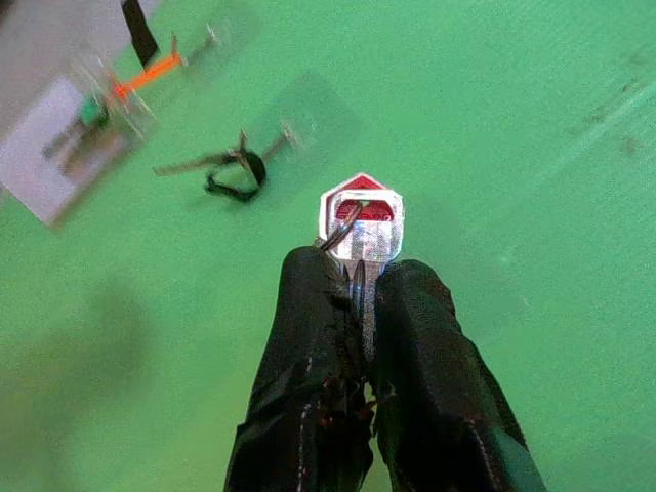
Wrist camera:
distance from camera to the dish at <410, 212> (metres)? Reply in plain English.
No dish in view, so I can't say.
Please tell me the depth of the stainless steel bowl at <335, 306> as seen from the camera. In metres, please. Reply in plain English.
I don't see the stainless steel bowl anywhere in the frame.
